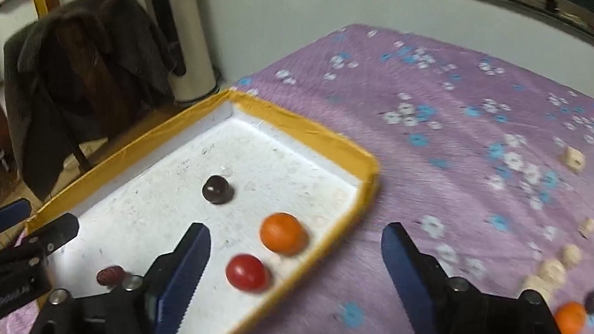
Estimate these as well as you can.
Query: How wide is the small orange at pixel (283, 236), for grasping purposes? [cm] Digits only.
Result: 3
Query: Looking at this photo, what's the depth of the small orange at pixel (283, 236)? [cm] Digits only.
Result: 20
